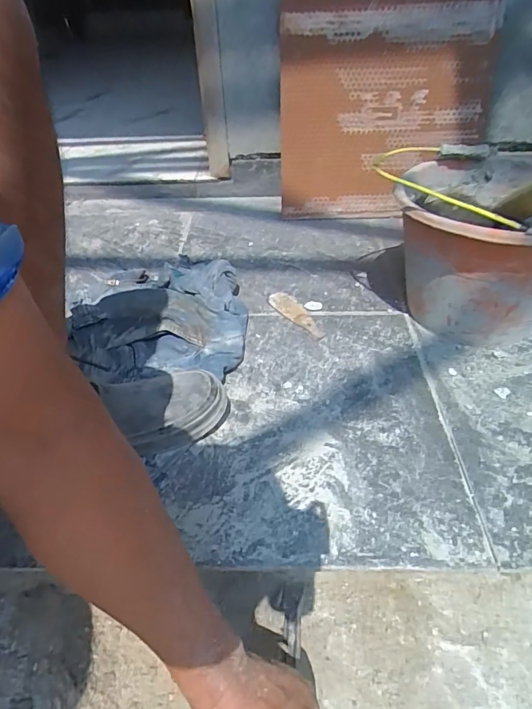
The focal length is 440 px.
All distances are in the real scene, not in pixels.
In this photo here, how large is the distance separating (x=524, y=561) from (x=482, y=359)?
283 millimetres

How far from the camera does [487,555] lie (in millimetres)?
420

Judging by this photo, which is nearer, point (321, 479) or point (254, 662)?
point (254, 662)

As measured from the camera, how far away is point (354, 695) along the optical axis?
1.408ft

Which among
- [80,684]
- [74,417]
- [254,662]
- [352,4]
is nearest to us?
[74,417]

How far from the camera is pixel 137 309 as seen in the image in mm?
653

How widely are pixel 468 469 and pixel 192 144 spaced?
1.09 meters

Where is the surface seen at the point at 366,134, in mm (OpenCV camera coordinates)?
(203, -443, 878)

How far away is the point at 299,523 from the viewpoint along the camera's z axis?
447 mm

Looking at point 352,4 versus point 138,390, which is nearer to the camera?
point 138,390

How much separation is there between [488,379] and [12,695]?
2.058 ft

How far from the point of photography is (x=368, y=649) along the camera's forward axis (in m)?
0.45

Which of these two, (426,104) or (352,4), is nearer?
(352,4)

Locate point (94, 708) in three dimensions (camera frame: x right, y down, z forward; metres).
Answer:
(-0.164, 0.338, 0.420)

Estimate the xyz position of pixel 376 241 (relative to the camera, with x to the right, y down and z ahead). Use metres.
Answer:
(0.219, -0.223, 0.866)

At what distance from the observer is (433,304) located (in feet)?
2.03

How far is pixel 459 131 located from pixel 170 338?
0.72 m

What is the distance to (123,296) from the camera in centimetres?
70.0

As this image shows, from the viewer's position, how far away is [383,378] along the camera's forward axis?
1.957 feet

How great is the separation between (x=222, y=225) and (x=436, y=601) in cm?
76.8

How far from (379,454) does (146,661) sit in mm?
328

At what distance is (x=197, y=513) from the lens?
461 mm

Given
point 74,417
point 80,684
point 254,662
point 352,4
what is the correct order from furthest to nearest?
1. point 352,4
2. point 80,684
3. point 254,662
4. point 74,417
